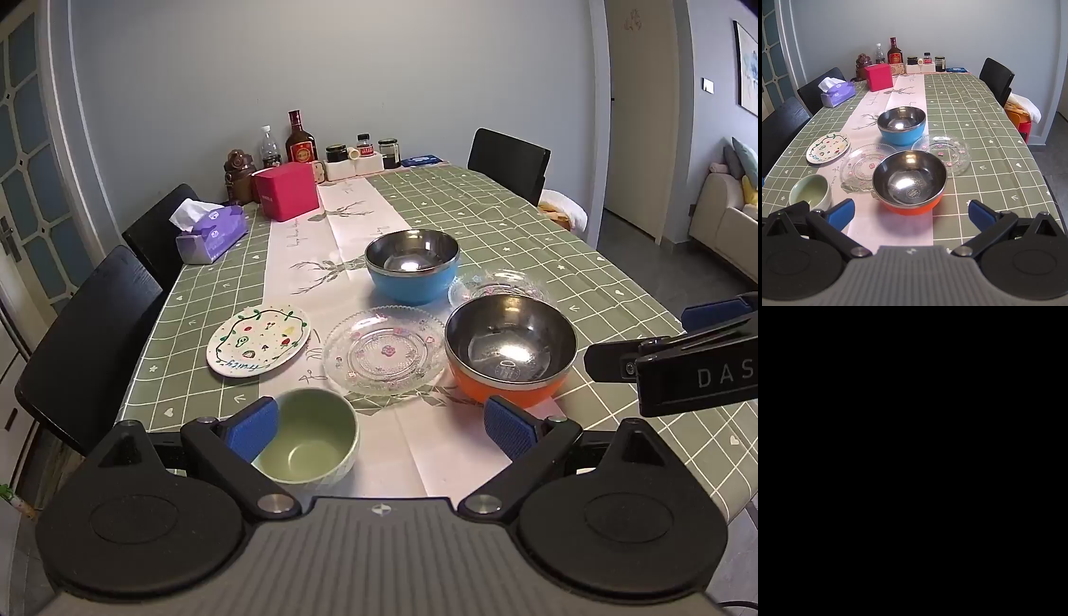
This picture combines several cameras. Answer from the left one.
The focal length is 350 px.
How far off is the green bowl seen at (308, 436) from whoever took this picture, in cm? Approx. 31.3 cm.
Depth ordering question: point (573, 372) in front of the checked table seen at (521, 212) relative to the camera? Yes.
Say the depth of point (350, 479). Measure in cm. Approx. 28.8 cm.
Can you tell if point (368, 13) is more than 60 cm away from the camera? Yes.
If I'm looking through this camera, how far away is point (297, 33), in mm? Approx. 846 mm.
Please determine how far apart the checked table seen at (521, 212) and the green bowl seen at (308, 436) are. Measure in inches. Approx. 24.6 in.
